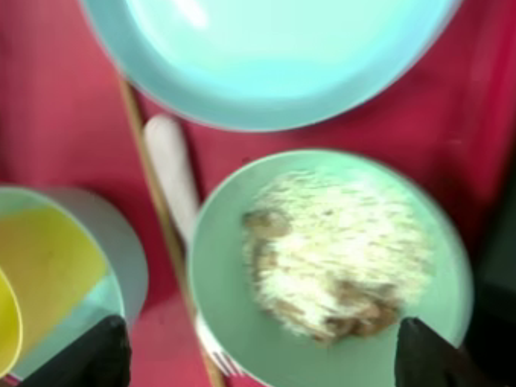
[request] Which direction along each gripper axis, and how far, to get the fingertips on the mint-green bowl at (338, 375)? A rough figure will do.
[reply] right by 0.04 metres, down by 0.12 metres, forward by 0.10 metres
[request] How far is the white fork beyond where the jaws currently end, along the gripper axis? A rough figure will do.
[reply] approximately 0.17 metres
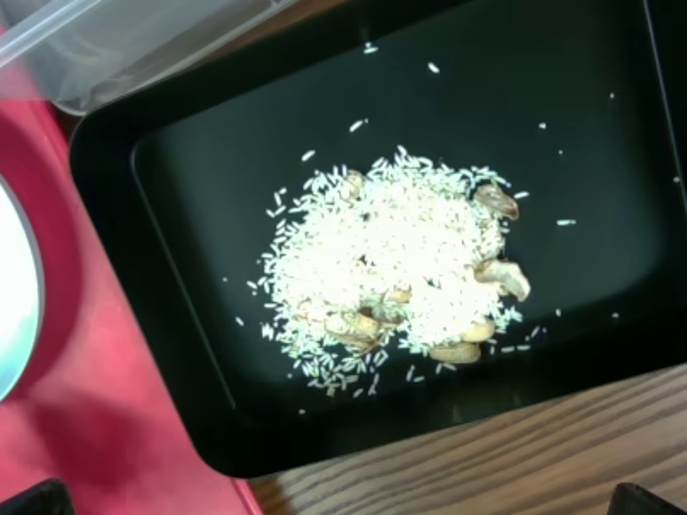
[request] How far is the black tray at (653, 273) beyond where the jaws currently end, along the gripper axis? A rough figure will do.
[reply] approximately 0.18 metres
